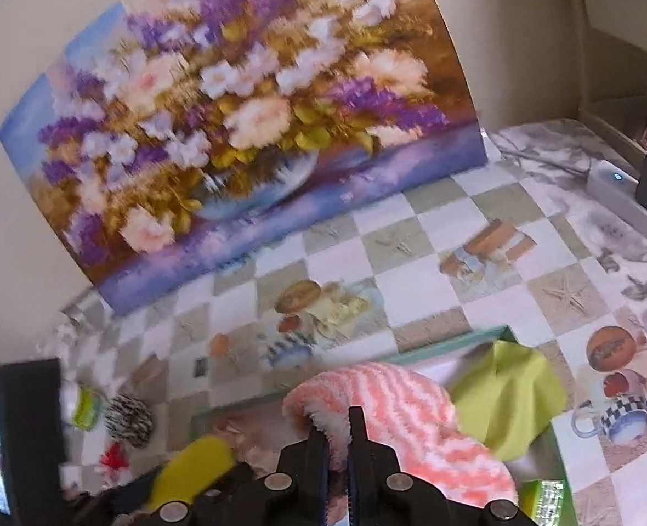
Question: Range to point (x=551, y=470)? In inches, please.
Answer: 6.2 in

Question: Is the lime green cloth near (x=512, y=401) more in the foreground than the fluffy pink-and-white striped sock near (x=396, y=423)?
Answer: no

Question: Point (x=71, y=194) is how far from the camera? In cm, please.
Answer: 37.7 cm

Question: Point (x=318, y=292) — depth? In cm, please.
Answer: 35.1 cm

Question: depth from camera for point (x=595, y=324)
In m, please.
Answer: 0.217 m

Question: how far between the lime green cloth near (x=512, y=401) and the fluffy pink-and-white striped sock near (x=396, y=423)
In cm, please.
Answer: 11.9 cm

